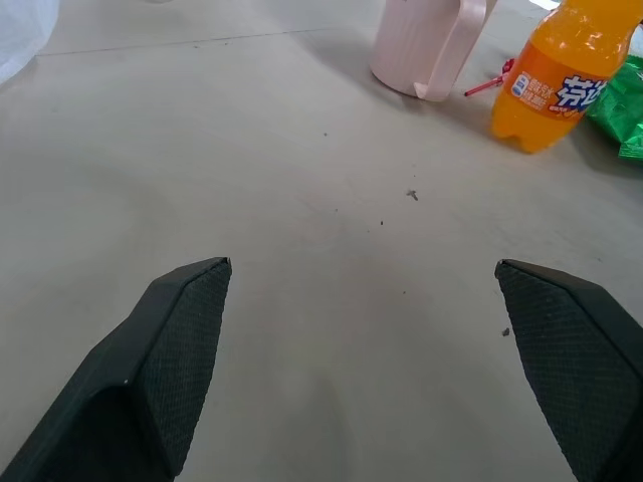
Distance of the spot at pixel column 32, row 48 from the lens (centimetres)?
Approximately 24.0 cm.
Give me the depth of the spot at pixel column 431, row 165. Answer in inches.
9.6 in or so.
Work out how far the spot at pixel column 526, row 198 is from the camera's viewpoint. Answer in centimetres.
Roughly 24.1 cm from the viewpoint.
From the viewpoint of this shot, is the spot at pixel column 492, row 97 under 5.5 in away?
Nope.
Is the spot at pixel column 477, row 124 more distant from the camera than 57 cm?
Nope.
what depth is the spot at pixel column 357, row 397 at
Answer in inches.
5.3 in from the camera.
